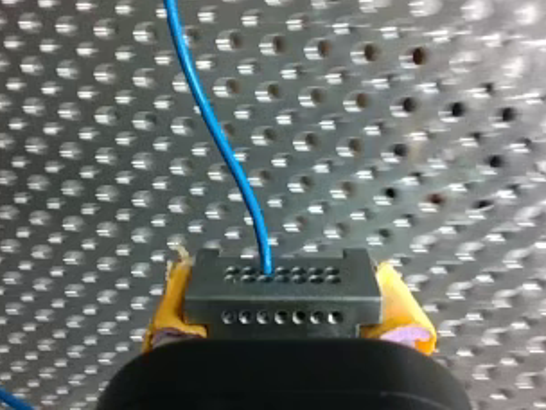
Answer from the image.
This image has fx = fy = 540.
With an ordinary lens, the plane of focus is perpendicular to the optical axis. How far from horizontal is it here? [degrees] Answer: 23
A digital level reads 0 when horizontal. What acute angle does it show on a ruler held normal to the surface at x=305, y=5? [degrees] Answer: 90
